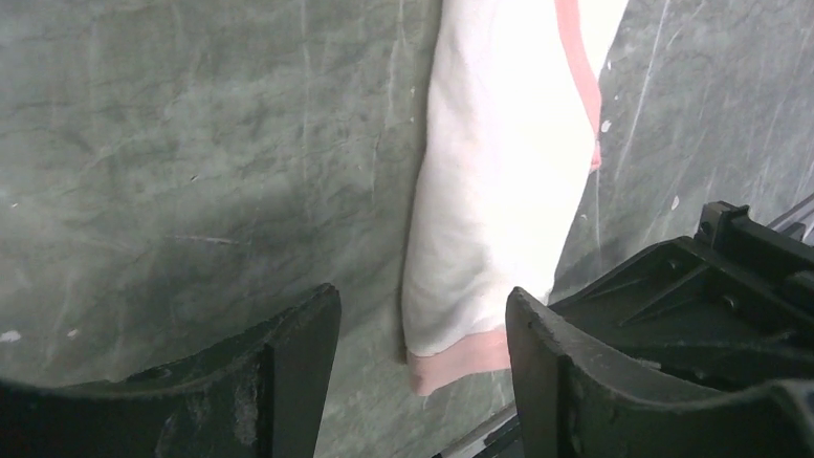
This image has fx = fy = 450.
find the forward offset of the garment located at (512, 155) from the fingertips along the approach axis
1.9in.
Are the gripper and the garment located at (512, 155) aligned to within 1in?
No.
